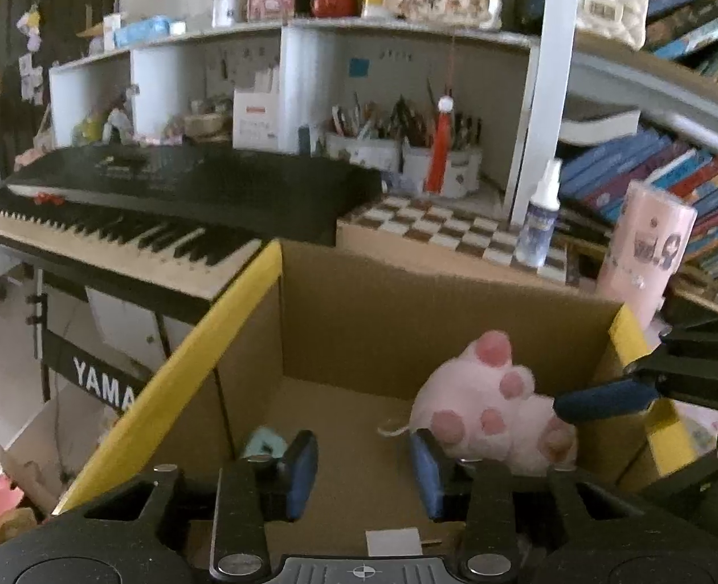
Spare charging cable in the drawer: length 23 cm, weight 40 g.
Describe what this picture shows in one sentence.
A black gripper is held over an open cardboard box with yellow-edged sides containing a pink plush toy, with a keyboard, a checkered board and cluttered shelves in the background.

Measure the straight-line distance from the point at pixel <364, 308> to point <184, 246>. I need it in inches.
12.2

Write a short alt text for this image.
Gripper above a cardboard box holding a pink plush toy

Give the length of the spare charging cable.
23 cm

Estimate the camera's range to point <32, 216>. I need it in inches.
23.6

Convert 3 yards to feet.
9 feet

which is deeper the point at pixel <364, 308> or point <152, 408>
point at pixel <364, 308>

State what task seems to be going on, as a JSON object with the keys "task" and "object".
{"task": "picking up or placing an object in a cardboard box", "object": "pink plush toy"}

